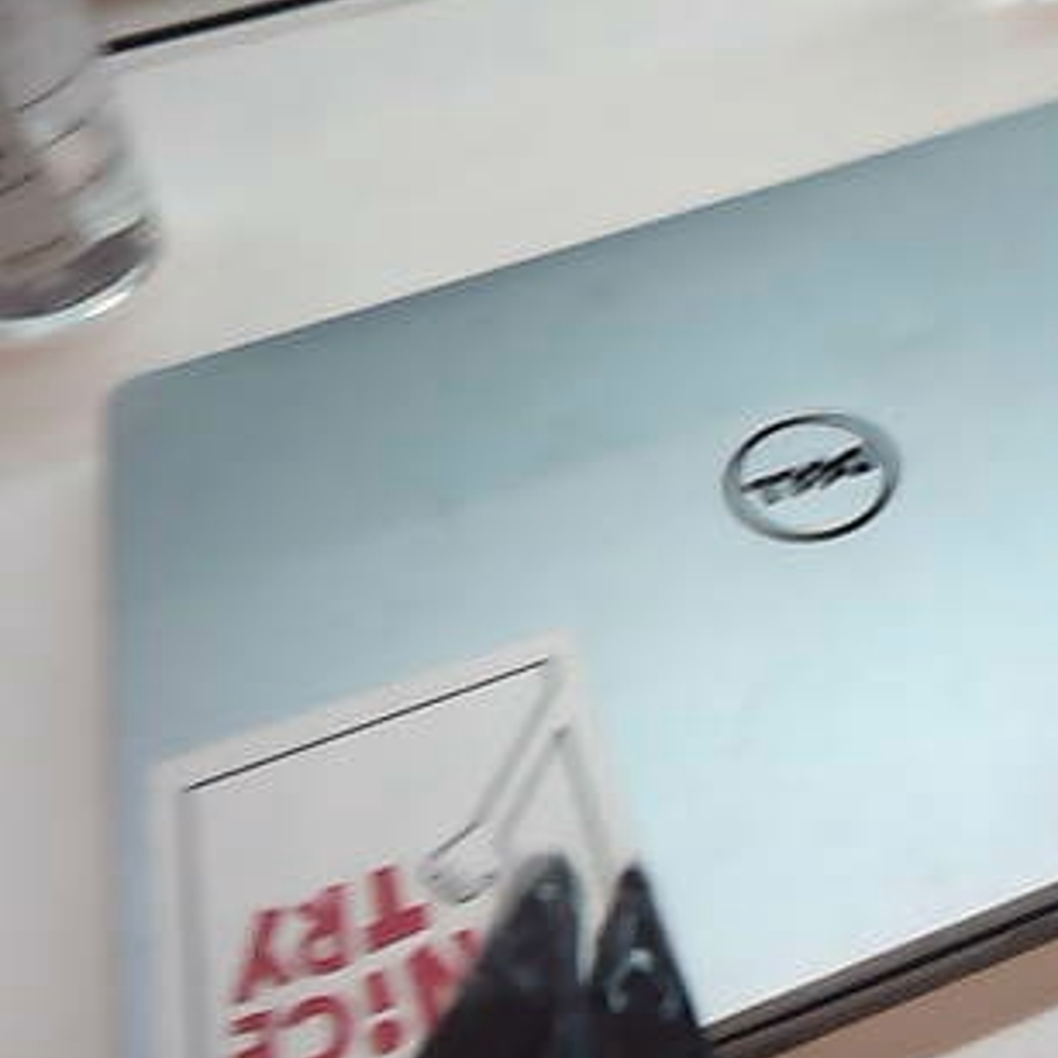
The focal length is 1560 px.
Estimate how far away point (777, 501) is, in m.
0.366
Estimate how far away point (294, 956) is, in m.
0.294
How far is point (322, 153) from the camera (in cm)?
54.0
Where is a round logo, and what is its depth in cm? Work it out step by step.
Pixel: (808, 477)
Edges: (725, 477), (897, 477)
Size in the image = 897 - 725 = 172 px
True size ≈ 4.1 cm
Distance = focal length · true size / size in the image = 1560 · 4.1 / 172 = 37.2 cm
